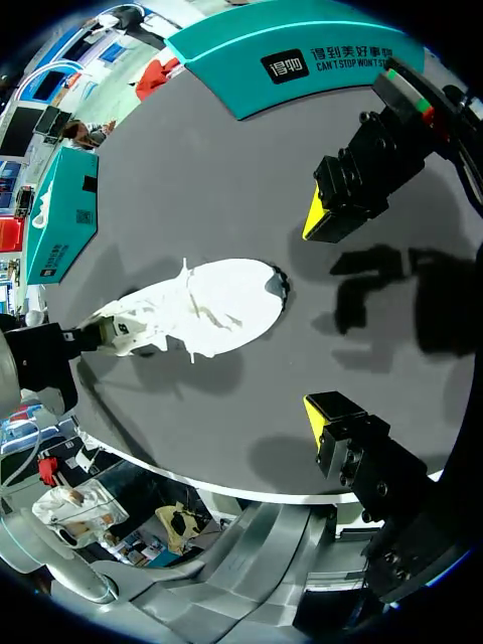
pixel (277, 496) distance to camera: 287 mm
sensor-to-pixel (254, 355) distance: 269 mm
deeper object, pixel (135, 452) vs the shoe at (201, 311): pixel (135, 452)
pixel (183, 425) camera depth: 353 mm
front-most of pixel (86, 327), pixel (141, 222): pixel (86, 327)
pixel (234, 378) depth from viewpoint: 287 mm
